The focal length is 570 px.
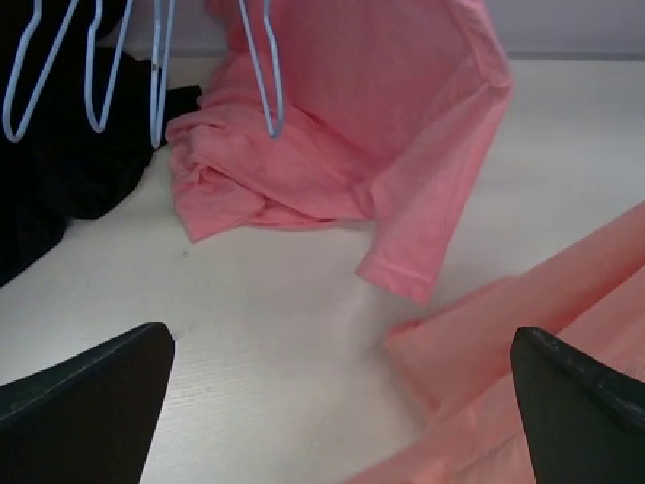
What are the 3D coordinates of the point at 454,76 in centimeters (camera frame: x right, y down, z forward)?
(10.0, -12.4, 42.9)

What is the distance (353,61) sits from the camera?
542 mm

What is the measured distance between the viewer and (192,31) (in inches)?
29.09

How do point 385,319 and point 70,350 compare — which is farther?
point 385,319

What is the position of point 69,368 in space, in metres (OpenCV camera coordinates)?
(-0.048, 0.024, 0.110)

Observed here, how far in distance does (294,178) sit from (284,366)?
21.5cm

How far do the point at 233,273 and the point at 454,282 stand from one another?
0.795ft

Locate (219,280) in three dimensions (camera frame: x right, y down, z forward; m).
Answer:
(-0.105, 0.040, 0.586)

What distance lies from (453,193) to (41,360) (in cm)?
39.2

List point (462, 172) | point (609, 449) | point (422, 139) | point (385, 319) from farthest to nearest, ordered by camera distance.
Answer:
point (385, 319)
point (422, 139)
point (462, 172)
point (609, 449)

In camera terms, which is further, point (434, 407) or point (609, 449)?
point (434, 407)

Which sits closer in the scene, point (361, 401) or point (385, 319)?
point (361, 401)

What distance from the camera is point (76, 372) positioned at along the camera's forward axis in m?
0.108

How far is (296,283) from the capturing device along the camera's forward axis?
1.961 ft

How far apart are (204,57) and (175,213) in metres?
0.242

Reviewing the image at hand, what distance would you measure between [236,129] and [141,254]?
167 millimetres

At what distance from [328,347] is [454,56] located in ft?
0.974

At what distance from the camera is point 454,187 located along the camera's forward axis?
0.463 m

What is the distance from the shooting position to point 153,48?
2.366 ft

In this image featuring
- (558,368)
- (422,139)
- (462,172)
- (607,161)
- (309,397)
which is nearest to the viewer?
(558,368)

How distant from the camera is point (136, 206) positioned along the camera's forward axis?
618 millimetres

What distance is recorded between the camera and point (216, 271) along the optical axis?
59.1 cm

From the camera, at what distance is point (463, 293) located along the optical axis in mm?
622
